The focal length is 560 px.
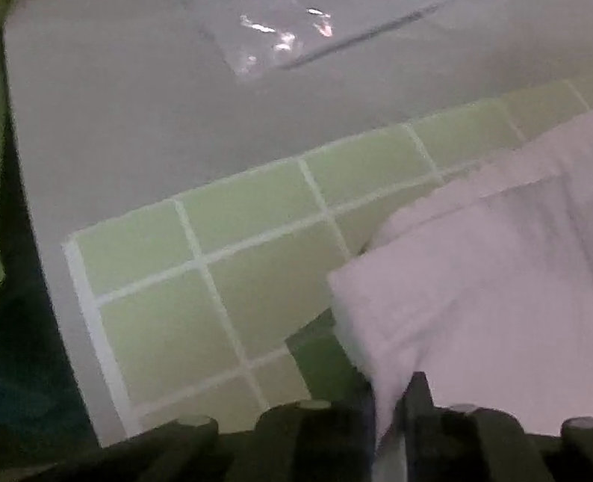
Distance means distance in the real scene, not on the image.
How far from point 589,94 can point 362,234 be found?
0.14m

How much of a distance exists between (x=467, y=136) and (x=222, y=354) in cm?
12.6

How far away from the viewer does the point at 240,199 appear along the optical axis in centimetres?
19.5

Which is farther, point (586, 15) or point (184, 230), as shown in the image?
point (586, 15)

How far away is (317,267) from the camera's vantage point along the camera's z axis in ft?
0.61

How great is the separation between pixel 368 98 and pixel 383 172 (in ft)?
0.11

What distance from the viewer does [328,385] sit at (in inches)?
6.82

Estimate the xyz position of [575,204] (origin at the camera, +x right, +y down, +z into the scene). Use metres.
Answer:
(0.107, -0.014, 0.195)

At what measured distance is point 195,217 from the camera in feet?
0.63

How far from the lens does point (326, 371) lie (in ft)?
0.57

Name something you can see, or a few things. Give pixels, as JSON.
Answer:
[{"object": "green grid mat", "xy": [210, 273]}]

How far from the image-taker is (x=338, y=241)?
191 mm

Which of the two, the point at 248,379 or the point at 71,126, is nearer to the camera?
the point at 248,379

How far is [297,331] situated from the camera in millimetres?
179

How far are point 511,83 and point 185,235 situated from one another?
15.3 centimetres

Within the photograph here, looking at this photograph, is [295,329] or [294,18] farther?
[294,18]

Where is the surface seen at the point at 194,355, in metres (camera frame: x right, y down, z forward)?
(-0.033, 0.036, 0.173)

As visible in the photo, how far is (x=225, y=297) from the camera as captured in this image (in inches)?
7.13
